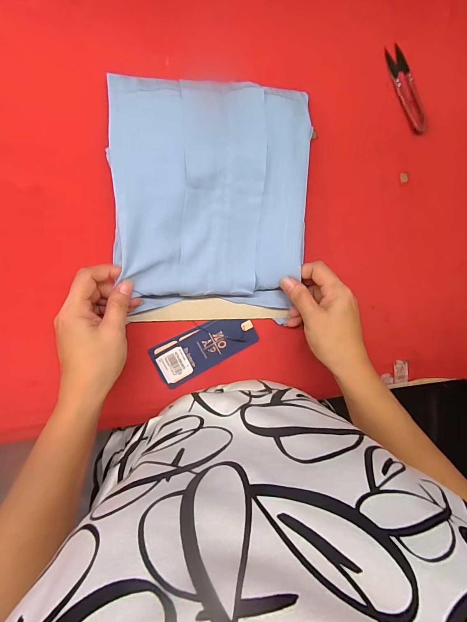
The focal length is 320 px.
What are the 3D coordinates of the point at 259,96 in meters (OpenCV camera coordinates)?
(0.027, -0.218, 0.322)

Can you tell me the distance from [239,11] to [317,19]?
9.0 centimetres

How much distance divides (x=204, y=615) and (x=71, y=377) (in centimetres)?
19.9

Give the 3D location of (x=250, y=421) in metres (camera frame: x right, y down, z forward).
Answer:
(0.014, 0.087, 0.251)

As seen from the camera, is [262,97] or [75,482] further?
[262,97]

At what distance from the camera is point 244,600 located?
0.150 metres

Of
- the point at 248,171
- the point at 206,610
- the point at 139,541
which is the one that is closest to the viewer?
the point at 206,610

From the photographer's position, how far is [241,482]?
203 mm

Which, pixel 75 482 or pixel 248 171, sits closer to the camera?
pixel 75 482

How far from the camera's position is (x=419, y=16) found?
37.4 centimetres

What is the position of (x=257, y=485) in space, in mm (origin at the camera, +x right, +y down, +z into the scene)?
(15, 111, 200)

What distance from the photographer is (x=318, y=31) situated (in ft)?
1.199

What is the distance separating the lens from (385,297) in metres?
0.403

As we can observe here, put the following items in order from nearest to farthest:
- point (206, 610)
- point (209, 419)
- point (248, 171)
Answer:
point (206, 610) < point (209, 419) < point (248, 171)

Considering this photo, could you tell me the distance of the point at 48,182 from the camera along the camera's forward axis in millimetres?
365

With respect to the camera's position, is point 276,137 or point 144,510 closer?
point 144,510

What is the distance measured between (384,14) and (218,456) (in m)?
0.505

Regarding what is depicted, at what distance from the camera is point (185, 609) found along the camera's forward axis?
0.149 meters

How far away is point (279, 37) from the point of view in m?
0.363

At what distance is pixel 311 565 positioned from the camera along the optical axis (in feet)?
0.543

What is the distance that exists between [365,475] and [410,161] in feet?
1.209

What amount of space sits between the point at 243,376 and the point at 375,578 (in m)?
0.238

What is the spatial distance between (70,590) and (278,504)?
0.371ft
